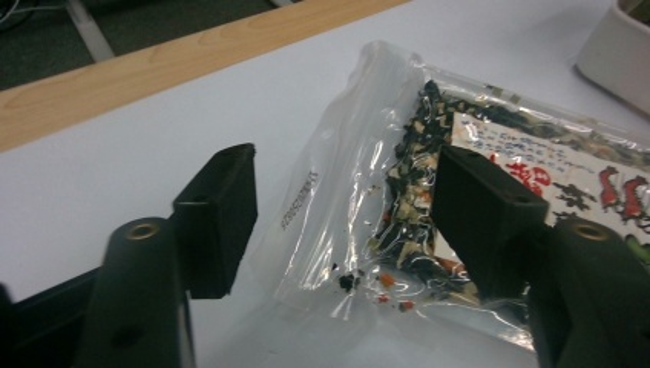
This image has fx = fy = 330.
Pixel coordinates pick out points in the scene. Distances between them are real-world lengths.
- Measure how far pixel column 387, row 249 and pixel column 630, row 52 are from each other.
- 0.232 m or so.
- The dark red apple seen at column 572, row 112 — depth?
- I can't answer that: there isn't a dark red apple in the photo.
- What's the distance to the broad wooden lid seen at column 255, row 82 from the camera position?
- The camera can't see the broad wooden lid from here.
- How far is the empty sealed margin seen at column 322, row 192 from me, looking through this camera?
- It's about 0.167 m away.
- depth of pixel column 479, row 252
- Pixel column 479, row 252 sits about 0.088 m away.
